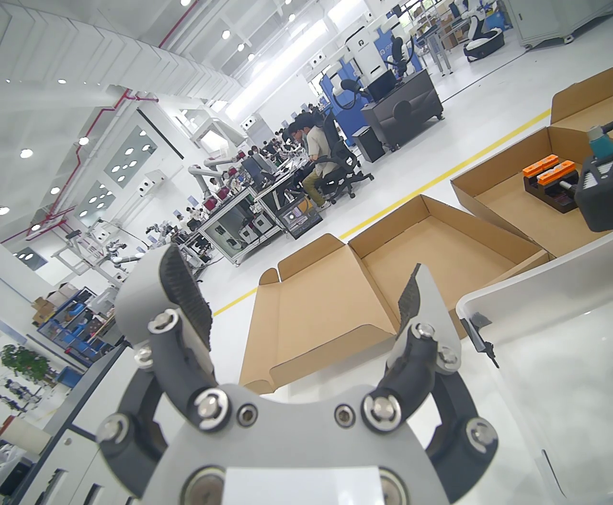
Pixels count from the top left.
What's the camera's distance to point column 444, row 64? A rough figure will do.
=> About 4.9 m.
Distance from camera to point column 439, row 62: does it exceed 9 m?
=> No.
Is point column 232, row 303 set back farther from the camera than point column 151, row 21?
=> No.
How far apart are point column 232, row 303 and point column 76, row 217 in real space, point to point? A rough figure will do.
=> About 7.8 m.
